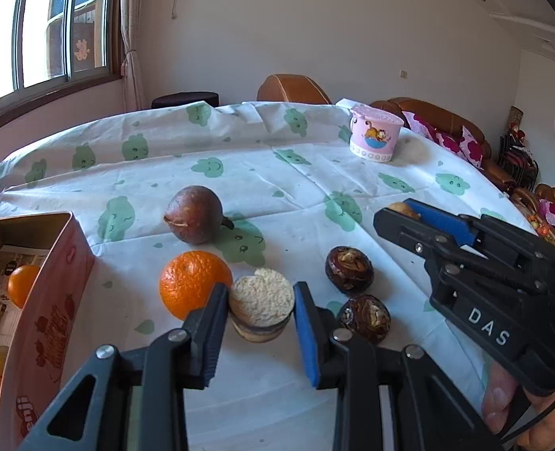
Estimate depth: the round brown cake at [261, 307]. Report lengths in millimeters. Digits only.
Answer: 109
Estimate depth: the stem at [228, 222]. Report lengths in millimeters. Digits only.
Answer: 216
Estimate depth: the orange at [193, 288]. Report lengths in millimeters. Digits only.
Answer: 126
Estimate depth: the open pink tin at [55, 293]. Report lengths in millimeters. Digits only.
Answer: 103
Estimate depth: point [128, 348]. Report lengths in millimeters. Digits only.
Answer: 115
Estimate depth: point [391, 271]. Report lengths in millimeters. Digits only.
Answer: 191
